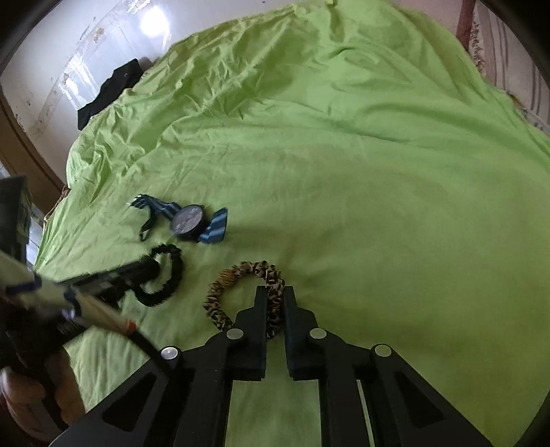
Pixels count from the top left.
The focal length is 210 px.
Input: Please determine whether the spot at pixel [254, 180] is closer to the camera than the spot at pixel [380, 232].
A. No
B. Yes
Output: A
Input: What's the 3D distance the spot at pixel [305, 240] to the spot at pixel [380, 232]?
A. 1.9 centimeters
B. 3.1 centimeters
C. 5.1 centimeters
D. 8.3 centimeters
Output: C
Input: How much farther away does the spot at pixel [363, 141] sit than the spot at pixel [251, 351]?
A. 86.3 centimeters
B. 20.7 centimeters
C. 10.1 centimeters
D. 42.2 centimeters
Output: C
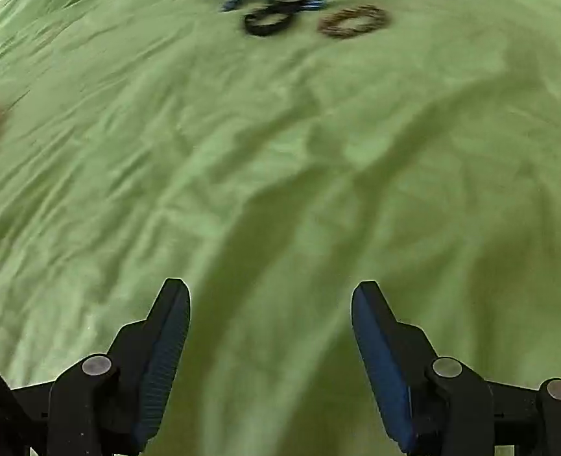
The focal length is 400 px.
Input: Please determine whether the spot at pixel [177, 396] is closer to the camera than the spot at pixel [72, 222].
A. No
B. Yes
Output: B
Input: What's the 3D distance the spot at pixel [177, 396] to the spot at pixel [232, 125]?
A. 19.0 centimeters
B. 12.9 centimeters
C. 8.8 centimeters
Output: A
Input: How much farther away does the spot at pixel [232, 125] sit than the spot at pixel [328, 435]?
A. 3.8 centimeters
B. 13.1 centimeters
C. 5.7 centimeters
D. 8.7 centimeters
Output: B
